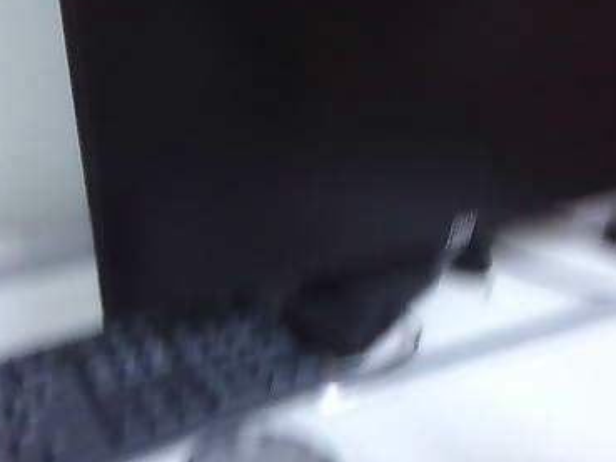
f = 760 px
**Between the spot at (0,254) and the spot at (177,105), which is further from where the shot was taken?**
the spot at (0,254)

**Tell me how far into the scene the spot at (601,75) sits, measured from the camera.**
56.8 centimeters

**The spot at (466,80) and the spot at (563,276): how much farther off is the second one?**
16.4 centimeters

**Please tell me the depth of the spot at (403,227) as seen from the camera.**
54.5 centimeters

**Give an estimate of the distance between the spot at (0,254) and the spot at (563,276).**
46.3 centimeters

